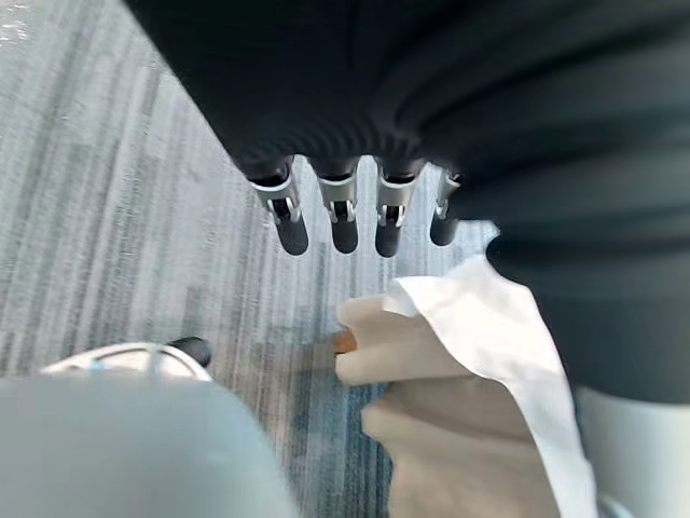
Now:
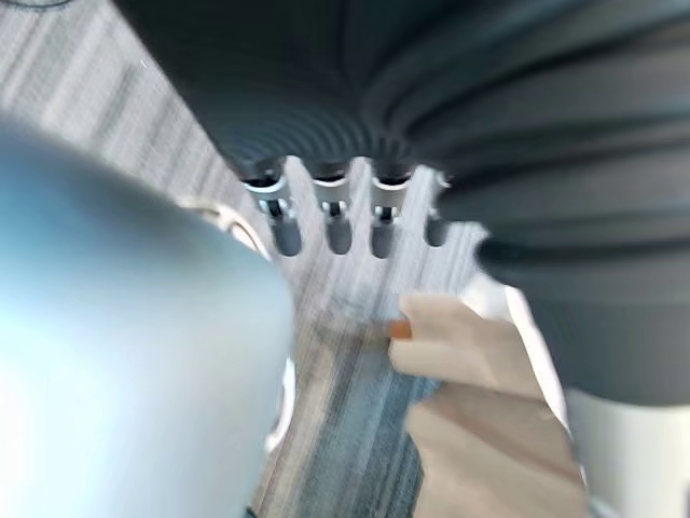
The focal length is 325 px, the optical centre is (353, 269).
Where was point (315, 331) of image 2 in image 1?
[259, 368]
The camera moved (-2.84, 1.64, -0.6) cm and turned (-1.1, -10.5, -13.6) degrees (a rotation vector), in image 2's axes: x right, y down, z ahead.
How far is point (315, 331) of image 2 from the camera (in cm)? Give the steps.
Same point in image 1: (259, 368)
Lens distortion: small
With the camera's turn undone = (259, 368) rotated by (1.1, 10.5, 13.6) degrees = (302, 341)
Disparity in x = 302 - 315 = -13 px
Pixels from centre = 302 - 353 = -51 px
Depth = (focal length * move right - pixels from centre * move ahead) / disparity = (325 * (-2.84) - (-51) * (-0.6)) / (-13) = (-923 - 30.6) / (-13) = -953.6 / (-13) = 73.4 cm
